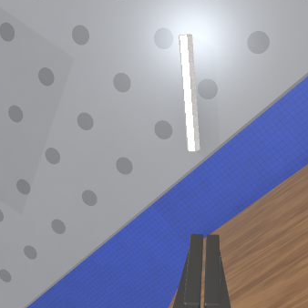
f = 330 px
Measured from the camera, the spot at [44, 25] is 10.0 in away.
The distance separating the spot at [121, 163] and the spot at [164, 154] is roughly 1.5 in.
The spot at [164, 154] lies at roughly 9.7 in from the camera.
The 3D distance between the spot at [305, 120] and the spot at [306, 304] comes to 20.9 in.
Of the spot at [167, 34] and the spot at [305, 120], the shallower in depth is the spot at [167, 34].
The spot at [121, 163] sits 10.4 in from the camera.
